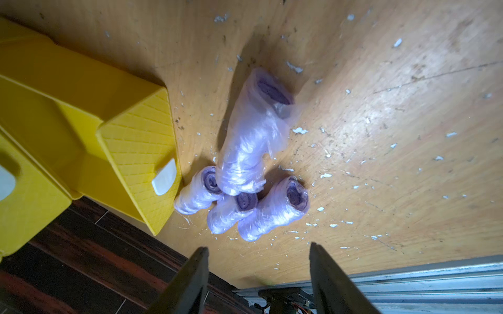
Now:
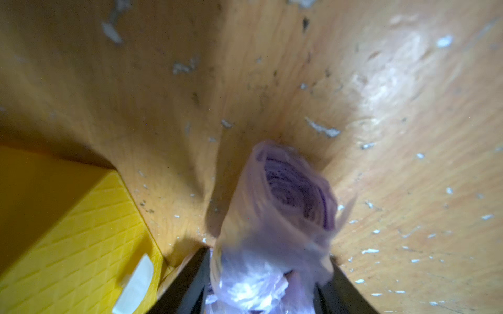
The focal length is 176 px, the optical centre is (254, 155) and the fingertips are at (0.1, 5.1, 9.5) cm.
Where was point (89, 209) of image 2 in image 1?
[151, 106]
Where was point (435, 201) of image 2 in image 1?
[361, 130]
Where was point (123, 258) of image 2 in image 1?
[160, 154]
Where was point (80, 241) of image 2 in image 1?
[143, 123]
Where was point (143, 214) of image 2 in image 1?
[175, 130]
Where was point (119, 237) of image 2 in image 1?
[161, 137]
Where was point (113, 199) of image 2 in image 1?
[162, 108]
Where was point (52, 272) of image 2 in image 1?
[130, 132]
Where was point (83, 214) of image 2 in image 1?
[148, 107]
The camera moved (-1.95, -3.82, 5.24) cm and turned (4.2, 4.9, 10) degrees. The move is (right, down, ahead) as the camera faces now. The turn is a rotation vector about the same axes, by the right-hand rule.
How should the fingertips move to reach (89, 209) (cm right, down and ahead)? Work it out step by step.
Match in image 1: (151, 106)
Lens distortion: small, but non-square pixels can throw off triangulation
Depth by eye ≈ 9.6 cm
Right of the camera ≈ -9.0 cm
Down from the camera ≈ 2.7 cm
From the fingertips = (right, down, depth) - fingertips = (-9.0, 2.7, 9.6) - (0.1, 5.1, 9.5) = (-9.1, -2.4, 0.1) cm
If I closed now, would that point be between the fingertips? no
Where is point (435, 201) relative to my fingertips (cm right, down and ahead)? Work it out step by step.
Match in image 1: (361, 130)
Lens distortion: small
Corrected for the turn = (361, 130) rotated by (-4.2, -4.9, -10) degrees = (336, 128)
Disparity in x = 336 - 435 = -99 px
Pixels from centre = 336 - 254 = 82 px
Depth = (focal length * move right - pixels from centre * move ahead) / disparity = (176 * (-1.95) - 82 * 5.24) / (-99) = (-343.2 - 429.68) / (-99) = -772.88 / (-99) = 7.8 cm
Right of the camera = (x - centre x) * depth / focal length = (435 - 254) * 7.8 / 176 = 8.0 cm
Down from the camera = (y - centre y) * depth / focal length = (201 - 155) * 7.8 / 176 = 2.0 cm
From the fingertips = (right, down, depth) - fingertips = (8.0, 2.0, 7.8) - (0.1, 5.1, 9.5) = (7.9, -3.1, -1.7) cm
If I closed now, would that point be between the fingertips? no
